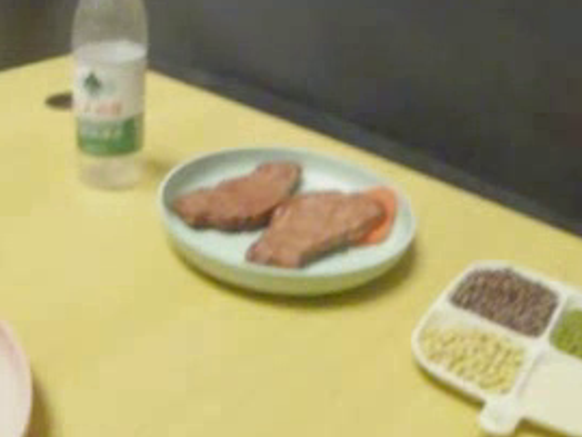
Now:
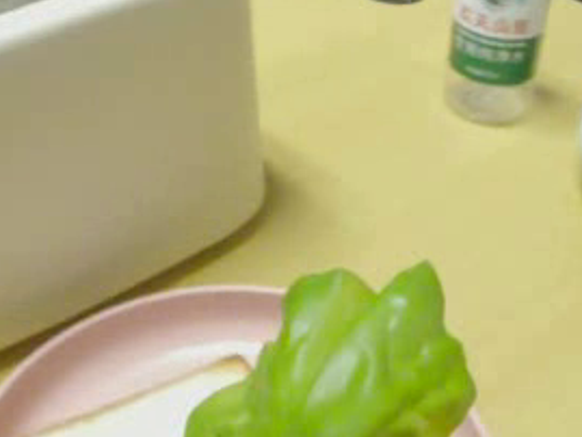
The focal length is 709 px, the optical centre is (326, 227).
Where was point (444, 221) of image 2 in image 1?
[53, 253]
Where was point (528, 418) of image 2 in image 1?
[81, 374]
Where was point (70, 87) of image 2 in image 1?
out of view
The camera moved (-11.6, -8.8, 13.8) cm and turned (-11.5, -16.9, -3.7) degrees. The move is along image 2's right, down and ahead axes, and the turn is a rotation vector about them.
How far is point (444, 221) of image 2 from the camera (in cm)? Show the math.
In image 1: (53, 253)
Lens distortion: too large to triangulate
Estimated depth ≈ 39.7 cm
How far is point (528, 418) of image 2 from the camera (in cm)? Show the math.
In image 1: (81, 374)
Lens distortion: too large to triangulate
Estimated depth ≈ 29.8 cm
